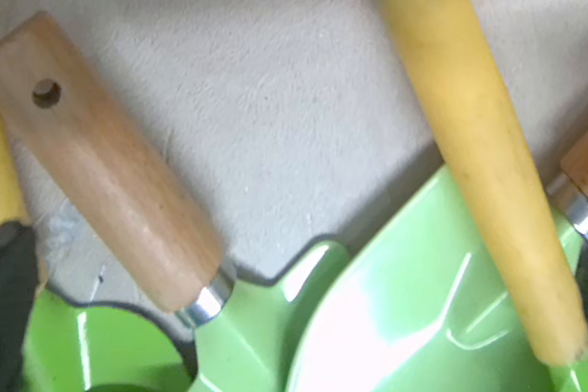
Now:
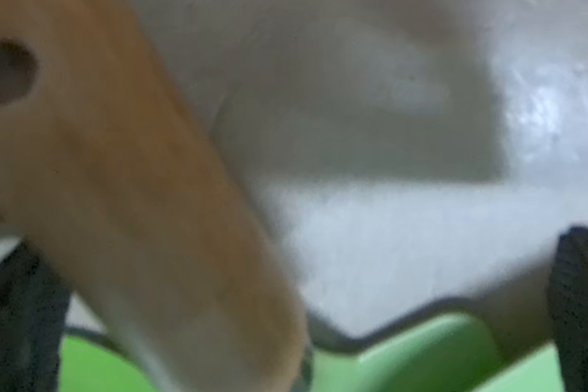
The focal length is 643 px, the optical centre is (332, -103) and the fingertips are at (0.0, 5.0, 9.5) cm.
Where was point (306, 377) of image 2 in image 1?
[228, 281]
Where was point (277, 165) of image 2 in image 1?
[205, 166]
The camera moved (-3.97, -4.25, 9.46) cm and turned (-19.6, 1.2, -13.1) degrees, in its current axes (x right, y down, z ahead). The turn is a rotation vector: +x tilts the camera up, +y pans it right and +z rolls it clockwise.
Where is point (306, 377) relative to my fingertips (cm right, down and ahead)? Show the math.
Match in image 1: (228, 281)
Lens distortion: small
Without the rotation = (228, 281) rotated by (19.6, -1.2, 13.1) degrees = (176, -2)
Parallax in y = -2 − 377 = -379 px
Pixels from centre = -2 − (-103) = 101 px
Depth = (focal length × move down − pixels from centre × move ahead) / parallax = (643 × (-4.25) − 101 × 9.46) / (-379) = (-2732.75 − 955.46) / (-379) = -3688.21 / (-379) = 9.7 cm
Right of the camera ≈ -0.4 cm
Down from the camera ≈ 6.8 cm
Offset = (right, down, depth) − fingertips = (-0.4, 6.8, 9.7) − (0.0, 5.0, 9.5) = (-0.4, 1.8, 0.2) cm
Between the fingers? maybe
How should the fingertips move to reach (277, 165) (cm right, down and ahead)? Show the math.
Match in image 1: (205, 166)
Lens distortion: small
Without the rotation = (205, 166) rotated by (19.6, -1.2, 13.1) degrees = (170, -100)
Parallax in y = -100 − 165 = -265 px
Pixels from centre = -100 − (-103) = 3 px
Depth = (focal length × move down − pixels from centre × move ahead) / parallax = (643 × (-4.25) − 3 × 9.46) / (-265) = (-2732.75 − 28.38) / (-265) = -2761.13 / (-265) = 10.4 cm
Right of the camera ≈ -0.9 cm
Down from the camera ≈ 4.1 cm
Offset = (right, down, depth) − fingertips = (-0.9, 4.1, 10.4) − (0.0, 5.0, 9.5) = (-0.9, -0.9, 0.9) cm
Between the fingers? maybe
